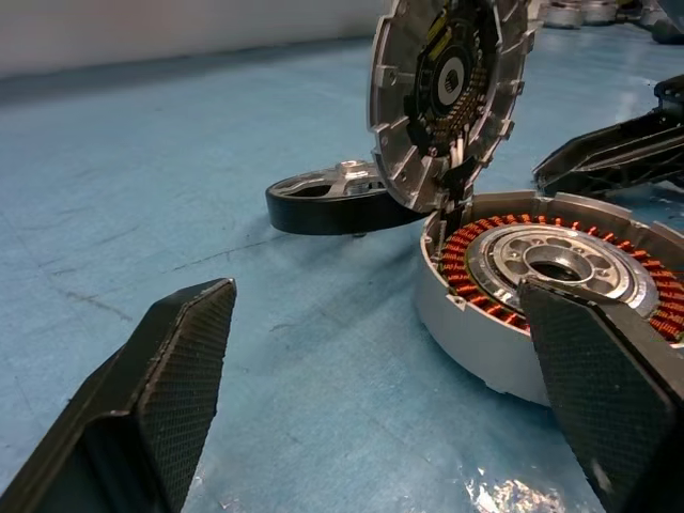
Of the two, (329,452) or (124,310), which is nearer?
(329,452)

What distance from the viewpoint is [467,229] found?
16.9 cm

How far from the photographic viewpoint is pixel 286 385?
136mm

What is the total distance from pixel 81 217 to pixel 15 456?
0.456ft

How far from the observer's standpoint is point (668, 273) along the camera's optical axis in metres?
0.14

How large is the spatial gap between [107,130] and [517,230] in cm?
31.5

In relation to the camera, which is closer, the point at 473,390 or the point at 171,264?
the point at 473,390

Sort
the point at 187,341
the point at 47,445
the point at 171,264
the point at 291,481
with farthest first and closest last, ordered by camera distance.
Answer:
the point at 171,264
the point at 291,481
the point at 187,341
the point at 47,445

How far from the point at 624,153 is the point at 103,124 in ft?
1.21

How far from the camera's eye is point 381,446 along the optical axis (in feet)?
0.39

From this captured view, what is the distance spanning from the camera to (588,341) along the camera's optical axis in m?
0.08

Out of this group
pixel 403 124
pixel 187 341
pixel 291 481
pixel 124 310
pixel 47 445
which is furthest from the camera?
pixel 124 310

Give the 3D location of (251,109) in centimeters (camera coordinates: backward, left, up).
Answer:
(-37.9, 8.5, 13.7)

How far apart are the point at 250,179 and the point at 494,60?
0.15 meters

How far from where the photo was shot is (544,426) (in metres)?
0.12

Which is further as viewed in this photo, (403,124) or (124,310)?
(124,310)

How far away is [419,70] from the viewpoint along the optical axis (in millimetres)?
136

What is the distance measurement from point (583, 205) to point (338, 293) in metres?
0.11

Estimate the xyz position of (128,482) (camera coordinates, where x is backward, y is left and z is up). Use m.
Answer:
(-0.061, 0.032, -0.032)

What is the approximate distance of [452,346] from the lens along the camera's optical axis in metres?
0.13

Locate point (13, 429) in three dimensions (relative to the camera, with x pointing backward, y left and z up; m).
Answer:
(-0.121, 0.097, -0.049)

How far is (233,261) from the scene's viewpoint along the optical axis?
7.48 inches

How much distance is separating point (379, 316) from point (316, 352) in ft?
0.10
